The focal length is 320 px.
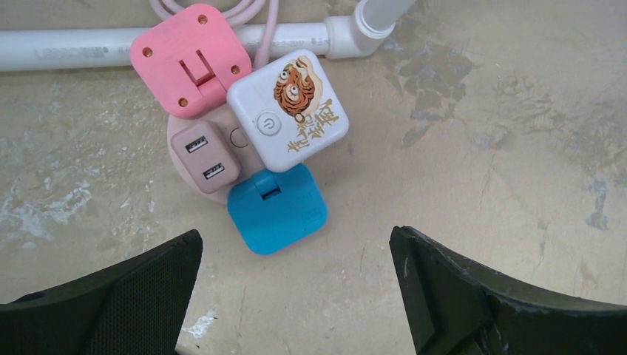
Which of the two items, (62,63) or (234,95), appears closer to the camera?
(234,95)

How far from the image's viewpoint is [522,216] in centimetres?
32.7

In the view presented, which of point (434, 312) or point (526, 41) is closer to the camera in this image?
point (434, 312)

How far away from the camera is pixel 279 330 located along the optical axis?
0.27 meters

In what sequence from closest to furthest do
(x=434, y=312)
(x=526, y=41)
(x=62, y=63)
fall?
(x=434, y=312)
(x=62, y=63)
(x=526, y=41)

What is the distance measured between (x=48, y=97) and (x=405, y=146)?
0.951 feet

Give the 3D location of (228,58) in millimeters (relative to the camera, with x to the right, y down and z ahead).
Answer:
(-58, -78, 204)

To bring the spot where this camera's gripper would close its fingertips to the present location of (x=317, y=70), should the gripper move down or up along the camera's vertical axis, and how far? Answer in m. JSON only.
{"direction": "up", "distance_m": 0.086}

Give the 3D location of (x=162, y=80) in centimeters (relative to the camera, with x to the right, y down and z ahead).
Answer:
(-9.7, -6.2, 19.7)

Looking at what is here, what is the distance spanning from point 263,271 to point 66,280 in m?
0.14

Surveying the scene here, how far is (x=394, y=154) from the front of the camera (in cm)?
29.5

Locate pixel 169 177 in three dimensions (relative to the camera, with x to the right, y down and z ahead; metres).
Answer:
(-0.117, -0.002, 0.249)

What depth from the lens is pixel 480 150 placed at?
317mm

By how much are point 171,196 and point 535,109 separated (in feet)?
1.21

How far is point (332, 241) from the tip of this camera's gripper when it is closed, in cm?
13.5

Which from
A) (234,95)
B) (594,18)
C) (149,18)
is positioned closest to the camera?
(234,95)

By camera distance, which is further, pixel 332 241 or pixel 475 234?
pixel 475 234

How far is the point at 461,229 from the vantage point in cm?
31.0

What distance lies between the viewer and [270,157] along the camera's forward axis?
0.18 m

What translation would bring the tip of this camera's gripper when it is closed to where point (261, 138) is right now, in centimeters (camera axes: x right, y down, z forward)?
(-2.3, -4.7, 2.6)

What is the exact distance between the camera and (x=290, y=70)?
0.570ft

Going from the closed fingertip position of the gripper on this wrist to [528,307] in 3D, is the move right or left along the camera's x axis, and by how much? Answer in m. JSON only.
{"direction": "right", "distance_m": 0.050}

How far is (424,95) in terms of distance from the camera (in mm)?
304

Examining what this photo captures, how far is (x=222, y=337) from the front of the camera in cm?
25.5

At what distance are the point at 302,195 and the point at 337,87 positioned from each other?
11.2 cm

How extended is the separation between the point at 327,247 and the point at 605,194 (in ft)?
1.07

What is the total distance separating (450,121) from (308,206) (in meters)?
0.17
